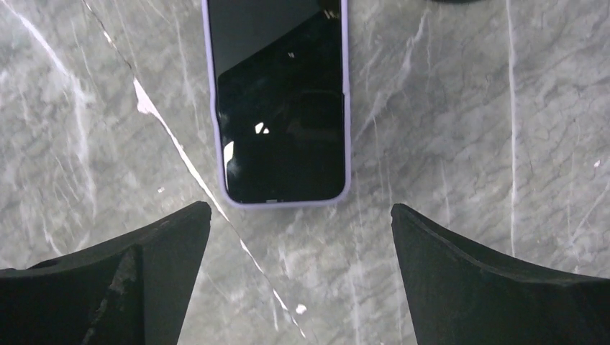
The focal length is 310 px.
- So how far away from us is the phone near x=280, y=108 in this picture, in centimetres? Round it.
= 18
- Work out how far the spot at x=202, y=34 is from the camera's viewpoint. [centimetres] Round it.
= 18
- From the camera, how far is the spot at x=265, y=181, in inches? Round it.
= 7
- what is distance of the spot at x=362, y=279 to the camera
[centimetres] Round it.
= 20
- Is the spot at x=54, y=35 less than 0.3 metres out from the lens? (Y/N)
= Y
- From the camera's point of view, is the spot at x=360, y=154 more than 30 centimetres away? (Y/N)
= N
